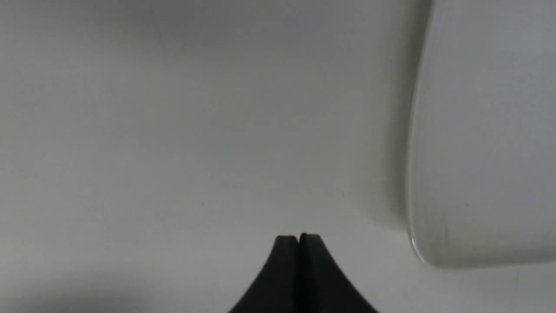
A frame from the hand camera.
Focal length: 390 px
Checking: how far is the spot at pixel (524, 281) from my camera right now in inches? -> 12.1 inches
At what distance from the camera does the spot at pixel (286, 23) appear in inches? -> 7.8 inches
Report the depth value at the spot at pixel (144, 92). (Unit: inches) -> 7.2 inches
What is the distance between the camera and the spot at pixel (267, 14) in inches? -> 7.6 inches
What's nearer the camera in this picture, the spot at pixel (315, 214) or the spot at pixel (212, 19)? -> the spot at pixel (212, 19)
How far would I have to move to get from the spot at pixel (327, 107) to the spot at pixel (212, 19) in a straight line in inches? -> 3.0 inches
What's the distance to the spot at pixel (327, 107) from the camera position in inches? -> 8.5 inches
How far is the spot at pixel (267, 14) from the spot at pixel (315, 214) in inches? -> 4.4 inches
